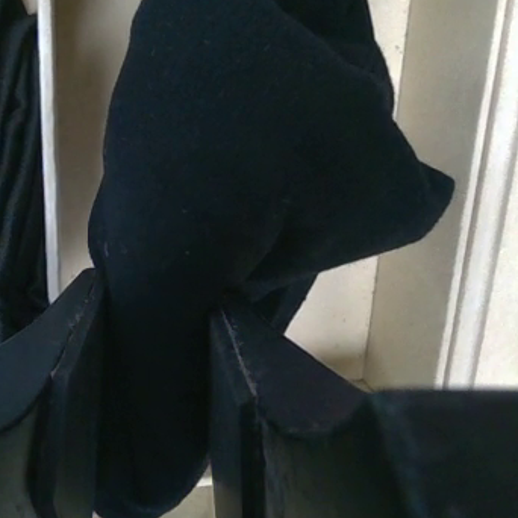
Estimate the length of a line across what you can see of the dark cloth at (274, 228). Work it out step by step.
Actual size ~ 6.5 cm
Endpoints: (90, 228), (429, 228)
Size in the image = 429 - 90 = 339 px
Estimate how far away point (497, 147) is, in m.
0.178
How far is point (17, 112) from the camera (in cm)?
16.7
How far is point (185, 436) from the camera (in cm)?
12.4
